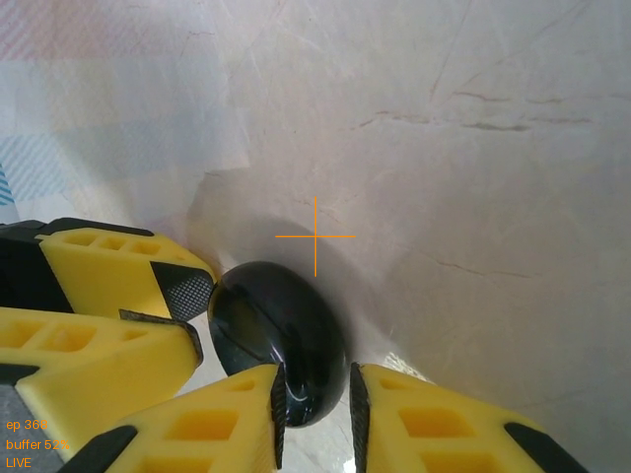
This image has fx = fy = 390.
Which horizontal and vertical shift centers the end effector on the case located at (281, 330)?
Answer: 0.9 cm to the left; 1.0 cm up
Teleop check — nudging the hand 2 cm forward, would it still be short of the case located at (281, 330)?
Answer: no
